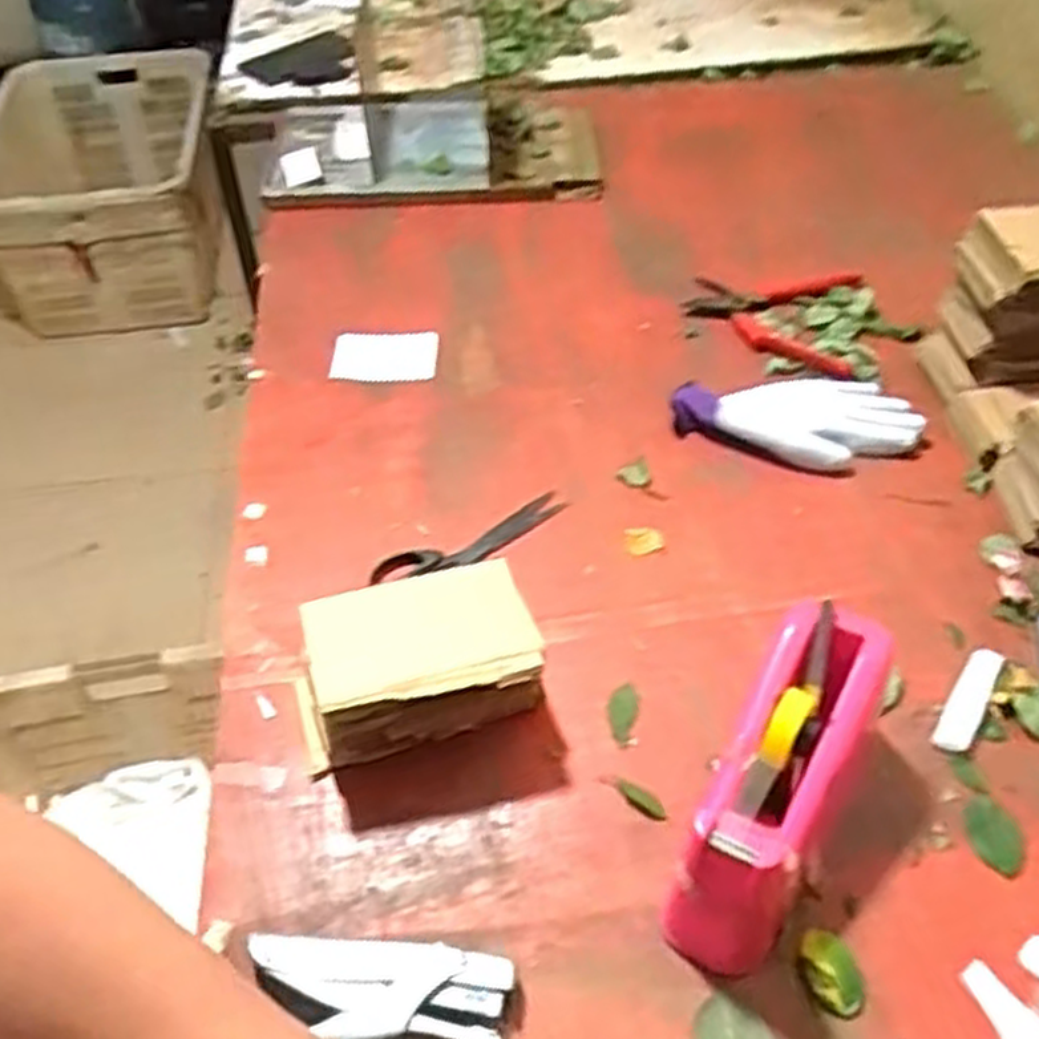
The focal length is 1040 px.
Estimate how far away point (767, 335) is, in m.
0.98
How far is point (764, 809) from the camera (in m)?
0.58
